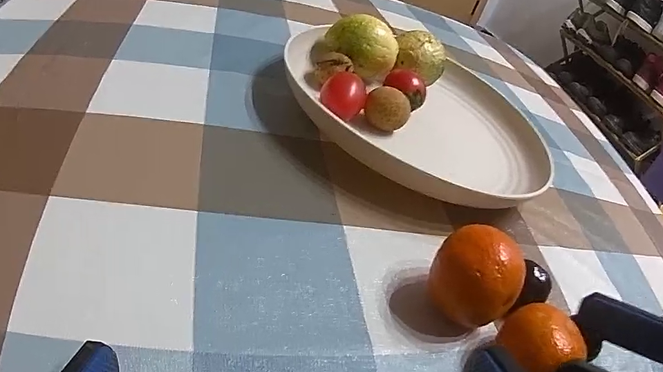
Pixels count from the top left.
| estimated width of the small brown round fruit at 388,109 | 3.2 centimeters |
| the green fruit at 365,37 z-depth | 31.3 centimeters |
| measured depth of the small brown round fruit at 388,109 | 28.2 centimeters |
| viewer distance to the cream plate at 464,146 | 31.1 centimeters |
